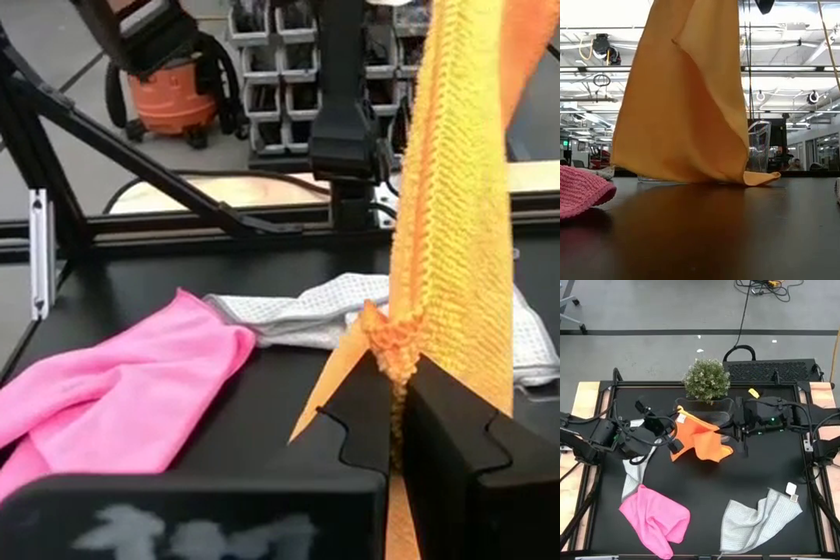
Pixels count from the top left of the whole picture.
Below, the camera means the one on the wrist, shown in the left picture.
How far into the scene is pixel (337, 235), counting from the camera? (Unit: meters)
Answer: 0.645 meters
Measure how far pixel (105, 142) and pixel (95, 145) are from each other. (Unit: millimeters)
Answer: 12 millimeters
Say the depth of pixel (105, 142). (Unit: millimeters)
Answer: 582 millimeters
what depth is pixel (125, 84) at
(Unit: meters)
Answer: 3.012 meters
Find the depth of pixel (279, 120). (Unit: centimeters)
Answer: 227.8 centimeters
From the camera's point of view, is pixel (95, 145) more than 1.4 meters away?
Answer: no
